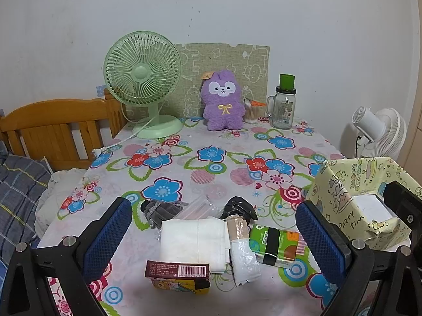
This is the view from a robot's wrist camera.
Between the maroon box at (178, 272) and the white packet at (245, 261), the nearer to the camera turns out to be the maroon box.
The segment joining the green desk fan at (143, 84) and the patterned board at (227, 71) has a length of 32.8 cm.
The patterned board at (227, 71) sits 69.2 cm from the camera.
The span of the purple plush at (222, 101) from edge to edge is 12.9 cm.
